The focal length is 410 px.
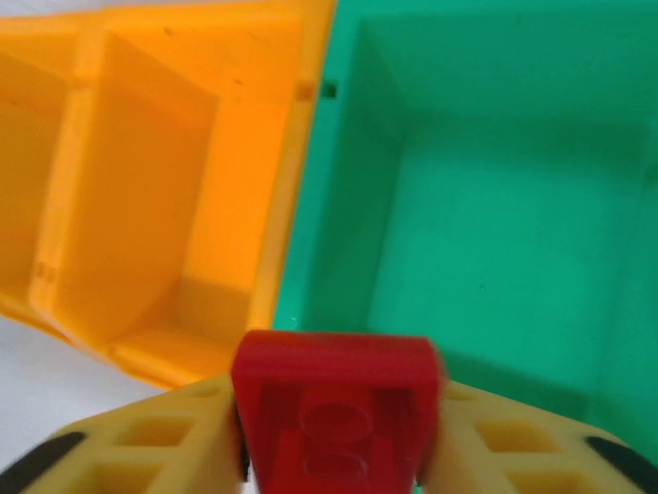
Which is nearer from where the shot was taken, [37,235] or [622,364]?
[622,364]

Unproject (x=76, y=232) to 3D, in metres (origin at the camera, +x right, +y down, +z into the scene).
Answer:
(-0.115, -0.007, 0.183)

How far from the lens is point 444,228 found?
0.615ft

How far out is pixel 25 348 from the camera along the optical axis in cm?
31.2

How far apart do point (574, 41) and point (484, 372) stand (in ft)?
0.426

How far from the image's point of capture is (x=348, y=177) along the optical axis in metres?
0.142

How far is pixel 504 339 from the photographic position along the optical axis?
0.175 meters

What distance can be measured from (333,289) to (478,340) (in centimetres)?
7.6

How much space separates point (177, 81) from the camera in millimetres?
214

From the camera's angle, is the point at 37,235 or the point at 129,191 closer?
the point at 129,191

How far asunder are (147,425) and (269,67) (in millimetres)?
158

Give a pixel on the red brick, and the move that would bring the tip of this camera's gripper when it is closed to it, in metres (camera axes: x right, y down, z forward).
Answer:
(334, 413), offset (0.000, -0.004, -0.021)

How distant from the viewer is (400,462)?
0.251 feet

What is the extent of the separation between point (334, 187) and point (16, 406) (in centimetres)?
33.3

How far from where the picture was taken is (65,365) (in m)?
0.292

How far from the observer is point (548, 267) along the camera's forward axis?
0.169 metres

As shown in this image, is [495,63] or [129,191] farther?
[129,191]

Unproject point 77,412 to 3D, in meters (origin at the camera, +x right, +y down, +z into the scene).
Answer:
(-0.177, 0.117, 0.284)
